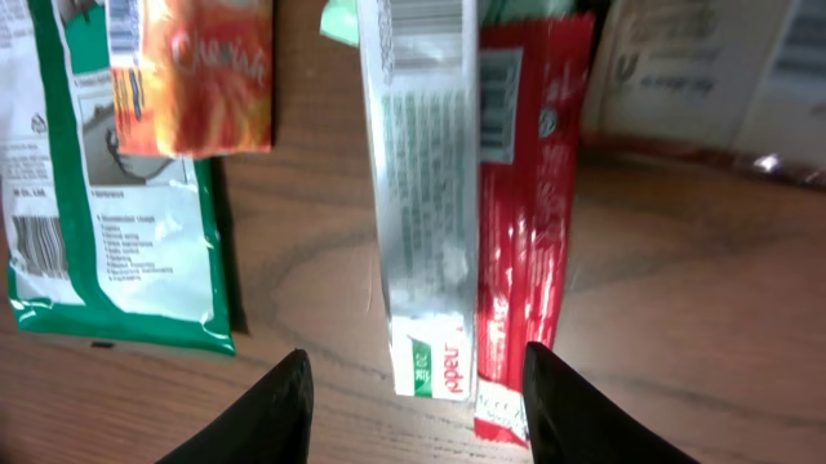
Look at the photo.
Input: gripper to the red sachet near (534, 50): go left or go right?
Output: right
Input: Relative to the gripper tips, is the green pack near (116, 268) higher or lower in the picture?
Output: higher
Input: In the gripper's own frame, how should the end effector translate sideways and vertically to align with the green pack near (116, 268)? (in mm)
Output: left: 136 mm, down: 25 mm
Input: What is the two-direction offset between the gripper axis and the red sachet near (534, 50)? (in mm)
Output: right: 34 mm, up: 68 mm
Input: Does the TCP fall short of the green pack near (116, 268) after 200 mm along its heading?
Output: no
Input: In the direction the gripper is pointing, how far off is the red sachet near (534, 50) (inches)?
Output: around 2.1 in
